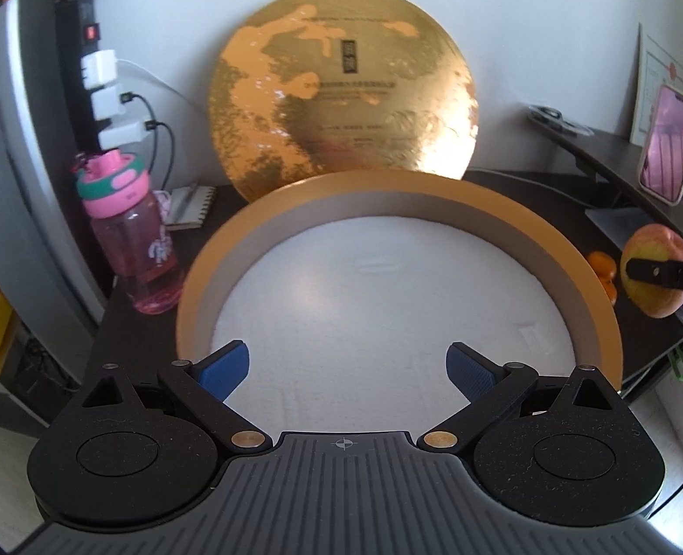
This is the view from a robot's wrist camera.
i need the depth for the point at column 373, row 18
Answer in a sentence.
The point at column 373, row 18 is at a depth of 0.32 m.
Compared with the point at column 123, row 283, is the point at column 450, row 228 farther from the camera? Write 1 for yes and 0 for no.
1
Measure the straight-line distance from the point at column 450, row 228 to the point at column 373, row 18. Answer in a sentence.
A straight line from the point at column 450, row 228 to the point at column 373, row 18 would be 0.30 m long.
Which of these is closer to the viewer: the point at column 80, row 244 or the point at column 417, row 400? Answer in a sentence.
Between the point at column 80, row 244 and the point at column 417, row 400, the lens is nearest to the point at column 417, row 400.
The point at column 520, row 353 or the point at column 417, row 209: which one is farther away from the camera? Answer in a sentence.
Between the point at column 417, row 209 and the point at column 520, row 353, the one that lies farther from the camera is the point at column 417, row 209.
